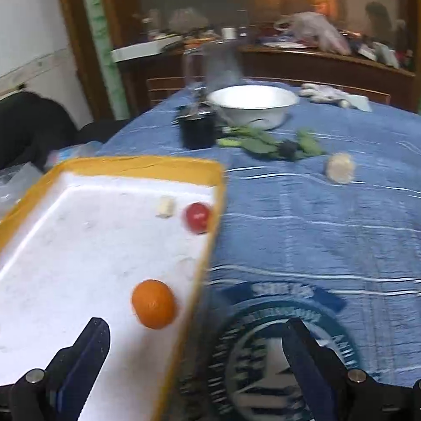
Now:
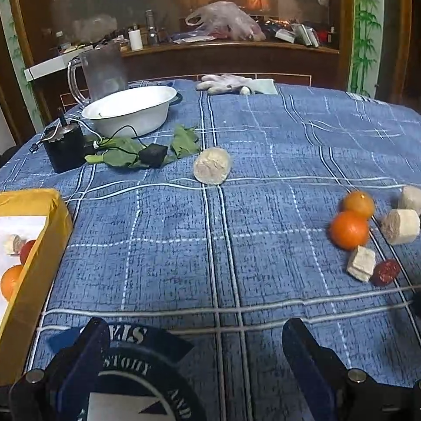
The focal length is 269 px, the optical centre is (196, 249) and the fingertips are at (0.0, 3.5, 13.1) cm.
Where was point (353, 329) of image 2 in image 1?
out of view
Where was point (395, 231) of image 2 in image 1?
out of view
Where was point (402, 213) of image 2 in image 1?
out of view
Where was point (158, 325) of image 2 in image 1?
[321, 285]
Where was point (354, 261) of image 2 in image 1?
out of view
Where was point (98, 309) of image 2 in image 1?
[268, 268]
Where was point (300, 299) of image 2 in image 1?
[413, 277]
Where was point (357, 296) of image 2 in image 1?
out of view
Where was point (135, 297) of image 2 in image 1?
[299, 262]
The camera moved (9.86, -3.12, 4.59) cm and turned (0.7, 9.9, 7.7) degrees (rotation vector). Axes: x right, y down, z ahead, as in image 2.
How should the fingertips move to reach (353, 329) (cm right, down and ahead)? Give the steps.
Same point in image 1: out of view, so can't triangulate
Depth ~ 16.0 cm
Right of the camera ~ 11.1 cm
Down from the camera ~ 5.6 cm
Offset = (right, down, depth) - fingertips = (11.1, 5.6, 16.0) - (0.0, 3.5, 13.1) = (11.1, 2.1, 2.9) cm
If I closed now, would that point be between the fingertips? no
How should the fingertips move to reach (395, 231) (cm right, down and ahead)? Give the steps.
Same point in image 1: out of view, so can't triangulate
Depth ~ 19.4 cm
Right of the camera ~ 18.1 cm
Down from the camera ~ -1.6 cm
Offset = (right, down, depth) - fingertips = (18.1, -1.6, 19.4) - (0.0, 3.5, 13.1) = (18.1, -5.1, 6.3) cm
If I closed now, would that point be between the fingertips? no
